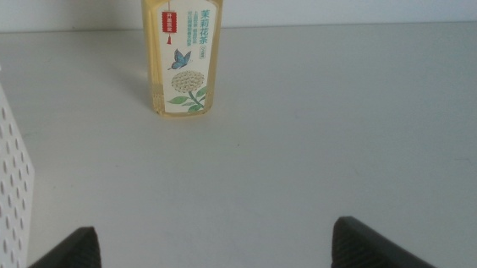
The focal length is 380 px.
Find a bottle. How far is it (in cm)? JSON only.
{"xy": [183, 21], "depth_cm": 28.4}
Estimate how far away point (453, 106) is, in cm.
40.5
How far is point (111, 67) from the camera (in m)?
0.410
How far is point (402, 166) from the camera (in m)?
0.352
